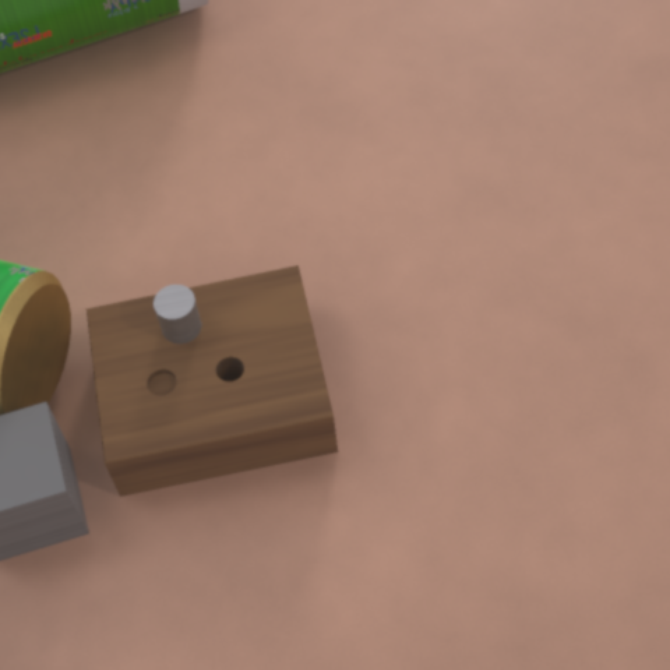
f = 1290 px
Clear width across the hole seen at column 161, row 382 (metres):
0.012 m
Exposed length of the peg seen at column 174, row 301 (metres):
0.018 m
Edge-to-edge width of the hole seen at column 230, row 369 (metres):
0.011 m
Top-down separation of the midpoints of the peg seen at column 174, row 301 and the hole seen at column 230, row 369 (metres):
0.029 m
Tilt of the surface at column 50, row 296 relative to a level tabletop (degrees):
90°
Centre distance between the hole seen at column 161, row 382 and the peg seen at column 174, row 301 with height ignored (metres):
0.026 m
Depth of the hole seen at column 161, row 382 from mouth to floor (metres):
0.003 m
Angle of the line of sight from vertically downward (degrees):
32°
